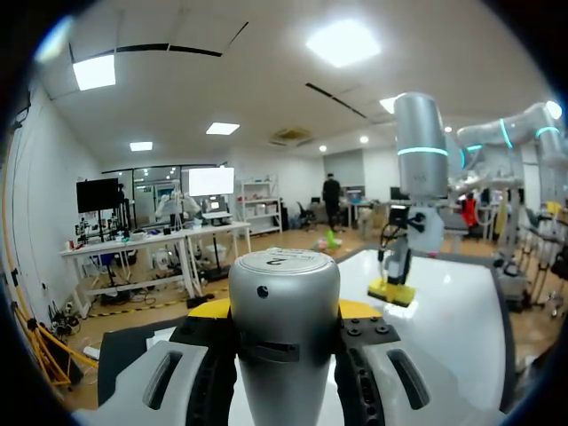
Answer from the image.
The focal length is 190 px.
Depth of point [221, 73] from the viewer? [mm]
1702 mm
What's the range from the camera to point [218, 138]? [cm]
412 cm
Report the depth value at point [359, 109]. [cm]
290 cm
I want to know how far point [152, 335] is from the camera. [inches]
11 in
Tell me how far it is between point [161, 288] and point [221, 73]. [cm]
285 cm
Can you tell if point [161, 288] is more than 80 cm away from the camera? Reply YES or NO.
YES
